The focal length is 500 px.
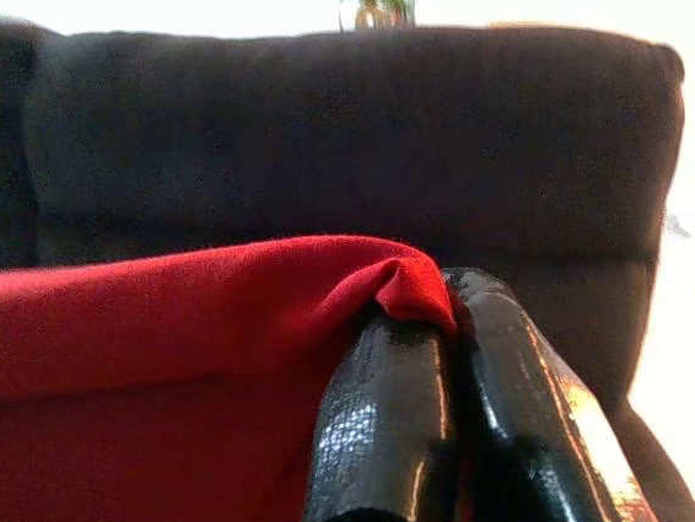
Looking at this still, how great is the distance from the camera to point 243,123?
486 mm

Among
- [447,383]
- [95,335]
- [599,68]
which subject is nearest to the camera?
[447,383]

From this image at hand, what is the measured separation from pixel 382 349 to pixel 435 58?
44.5 centimetres

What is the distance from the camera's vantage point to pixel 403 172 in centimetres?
47.4

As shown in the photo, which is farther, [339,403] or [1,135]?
[1,135]

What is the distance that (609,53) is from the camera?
0.443 m

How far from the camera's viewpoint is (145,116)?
0.502m

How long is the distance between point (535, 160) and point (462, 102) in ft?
0.286

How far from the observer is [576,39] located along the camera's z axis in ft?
1.473

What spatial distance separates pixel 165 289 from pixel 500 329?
0.050 metres

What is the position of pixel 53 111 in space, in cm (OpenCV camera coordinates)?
(-30.5, -15.5, 52.2)

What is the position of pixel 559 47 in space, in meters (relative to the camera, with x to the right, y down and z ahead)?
(0.193, -0.195, 0.447)

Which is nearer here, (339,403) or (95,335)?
(339,403)

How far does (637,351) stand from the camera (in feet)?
1.619

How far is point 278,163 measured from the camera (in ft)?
1.610

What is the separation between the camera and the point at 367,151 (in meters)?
0.474

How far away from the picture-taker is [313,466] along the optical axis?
6.4 centimetres

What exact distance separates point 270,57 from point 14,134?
0.973 feet

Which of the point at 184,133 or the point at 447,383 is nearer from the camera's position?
the point at 447,383

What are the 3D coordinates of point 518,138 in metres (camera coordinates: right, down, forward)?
(0.158, -0.114, 0.455)

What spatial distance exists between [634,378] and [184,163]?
508mm

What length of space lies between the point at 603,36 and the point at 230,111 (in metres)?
0.358

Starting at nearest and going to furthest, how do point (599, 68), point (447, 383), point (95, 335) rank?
point (447, 383), point (95, 335), point (599, 68)
